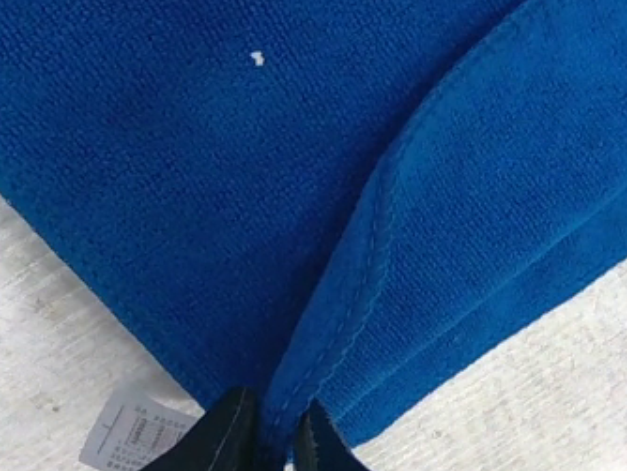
Question: Could you estimate how far the point at 321,286 is from the camera?
Answer: 0.161 meters.

Question: What's the range from the camera to the point at 400,203?
Answer: 0.158 meters.

Question: Need depth of the point at 15,158 from the camera.
Answer: 0.137 meters.

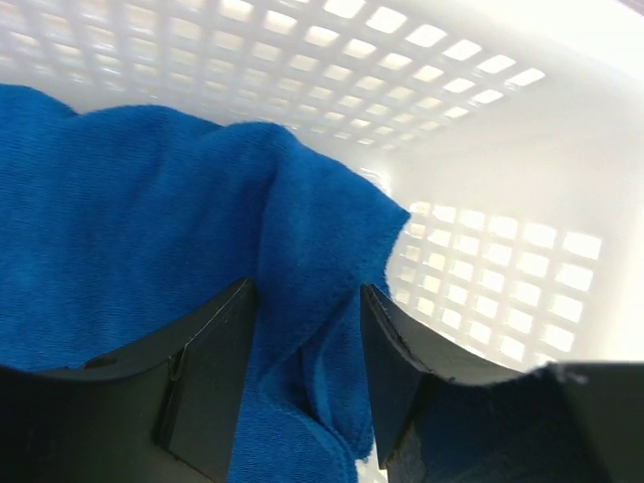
Question: Could you estimate how far the point at 77,366 is from the camera?
Answer: 0.147 meters.

Question: What's the range from the camera to the point at 425,161?
Answer: 0.163 meters.

Question: Need depth of the point at 353,242 from the camera.
Answer: 0.152 meters.

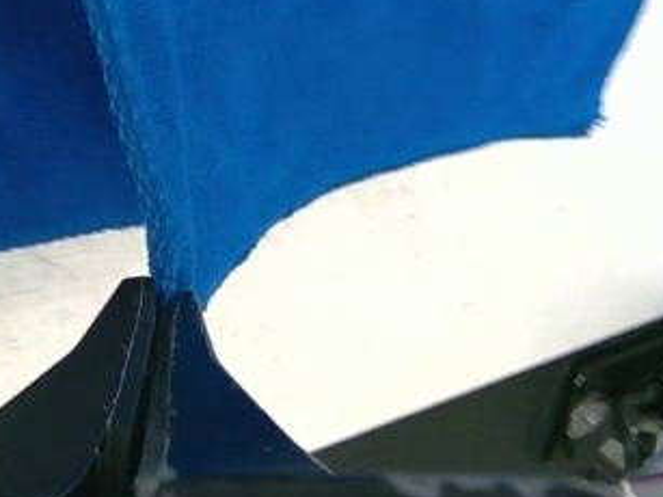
Question: Could you estimate how far the point at 411,264 is from the camera?
Answer: 0.348 meters.

Question: What's the range from the camera to the point at 590,452?
Answer: 0.519 meters.

Question: Need depth of the point at 512,186 from the camera.
Answer: 0.361 meters.

